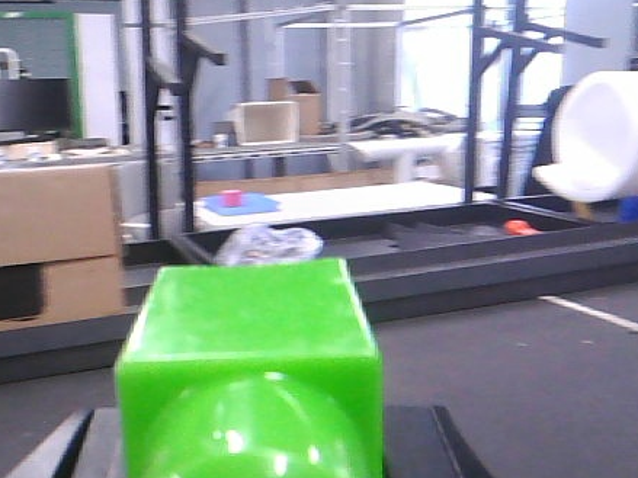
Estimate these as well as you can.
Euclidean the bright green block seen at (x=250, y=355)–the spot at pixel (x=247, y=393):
0.6 cm
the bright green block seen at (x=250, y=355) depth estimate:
9.3 cm
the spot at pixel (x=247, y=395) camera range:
8.8 cm
